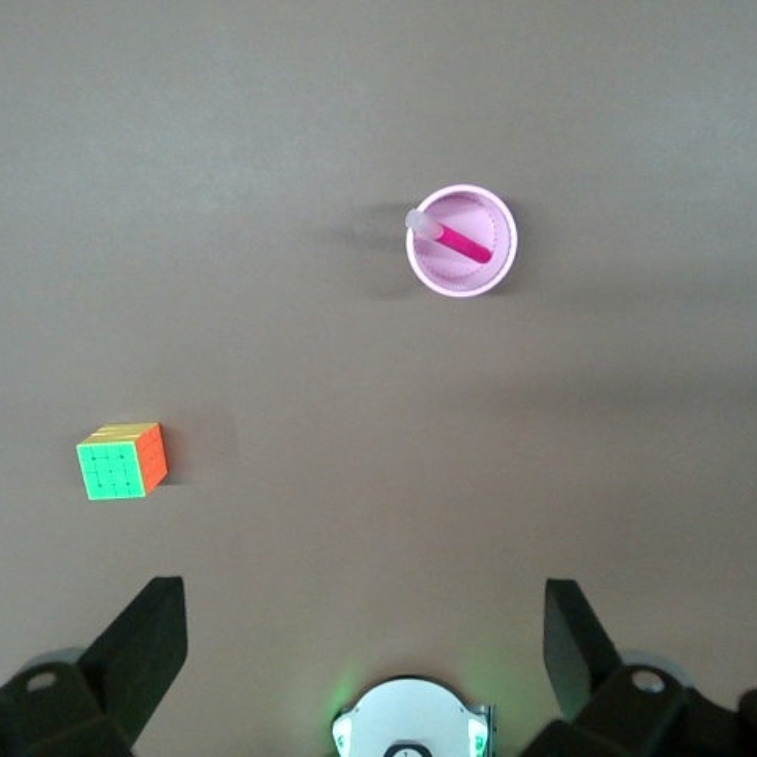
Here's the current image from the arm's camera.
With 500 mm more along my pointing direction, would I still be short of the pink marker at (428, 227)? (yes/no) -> No.
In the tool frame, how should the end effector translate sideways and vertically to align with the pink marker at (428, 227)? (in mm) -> 30 mm to the right, 161 mm up.
